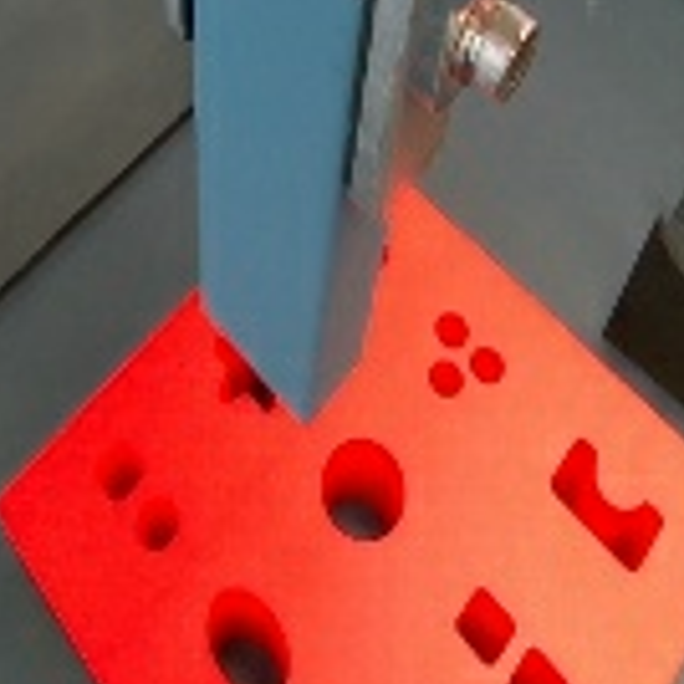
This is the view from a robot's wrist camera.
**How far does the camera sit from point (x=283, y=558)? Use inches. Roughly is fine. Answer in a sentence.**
It's roughly 13in from the lens.

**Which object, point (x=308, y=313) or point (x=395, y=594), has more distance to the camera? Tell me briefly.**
Point (x=395, y=594), by depth.

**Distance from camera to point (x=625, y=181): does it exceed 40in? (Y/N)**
N

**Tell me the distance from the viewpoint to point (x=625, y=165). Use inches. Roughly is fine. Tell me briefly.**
19in, roughly.

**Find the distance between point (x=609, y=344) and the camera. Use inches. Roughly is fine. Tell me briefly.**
Roughly 17in from the viewpoint.

